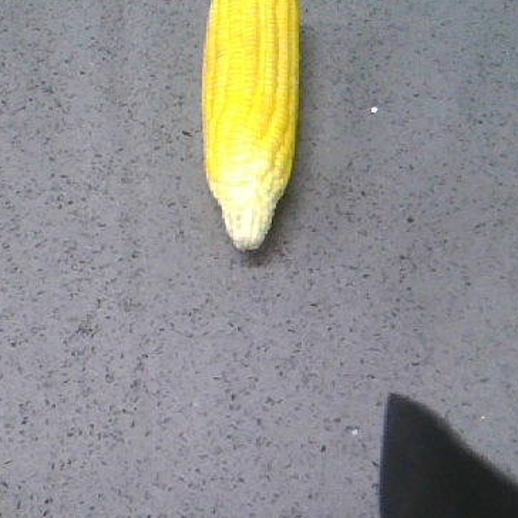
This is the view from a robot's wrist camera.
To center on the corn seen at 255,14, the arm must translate right.
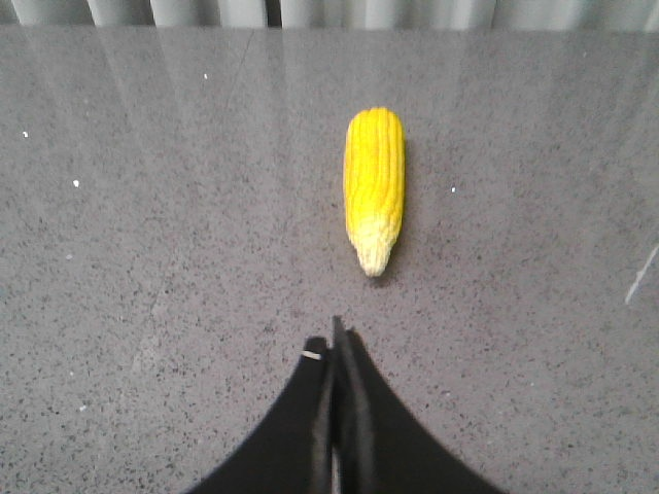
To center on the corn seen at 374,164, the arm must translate right.
